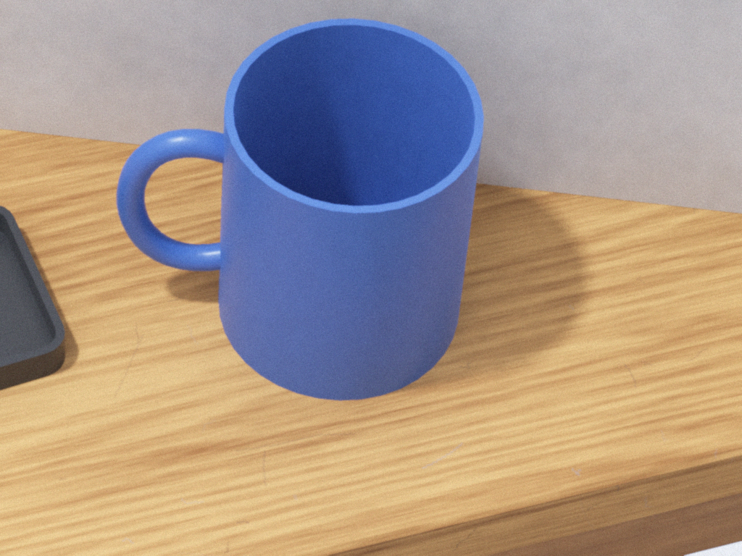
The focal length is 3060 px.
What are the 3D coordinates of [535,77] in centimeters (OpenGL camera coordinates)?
(5.9, 7.3, -110.8)

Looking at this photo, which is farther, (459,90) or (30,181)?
(30,181)

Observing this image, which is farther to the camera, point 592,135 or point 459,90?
point 592,135

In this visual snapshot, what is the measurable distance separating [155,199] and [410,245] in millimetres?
148

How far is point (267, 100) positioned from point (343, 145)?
0.05 metres

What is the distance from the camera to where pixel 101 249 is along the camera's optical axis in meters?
1.13

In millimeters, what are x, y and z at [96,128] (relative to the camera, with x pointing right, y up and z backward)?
(-103, 56, -1154)

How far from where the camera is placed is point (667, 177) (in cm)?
114.4

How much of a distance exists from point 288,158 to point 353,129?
26mm

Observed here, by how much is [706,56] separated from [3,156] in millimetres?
267

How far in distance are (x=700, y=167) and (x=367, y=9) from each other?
14.3 centimetres

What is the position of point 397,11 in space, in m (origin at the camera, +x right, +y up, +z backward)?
(0.009, 0.095, -1.089)

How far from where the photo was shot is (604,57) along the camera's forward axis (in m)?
1.10

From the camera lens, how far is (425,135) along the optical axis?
1090mm

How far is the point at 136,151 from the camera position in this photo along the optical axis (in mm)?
1050

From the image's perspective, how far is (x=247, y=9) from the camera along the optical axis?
1.10 metres

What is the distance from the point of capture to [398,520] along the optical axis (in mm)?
1059

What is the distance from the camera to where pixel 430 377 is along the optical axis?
1.10 metres

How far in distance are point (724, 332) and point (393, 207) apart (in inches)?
6.64

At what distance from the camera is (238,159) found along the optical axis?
1023 millimetres
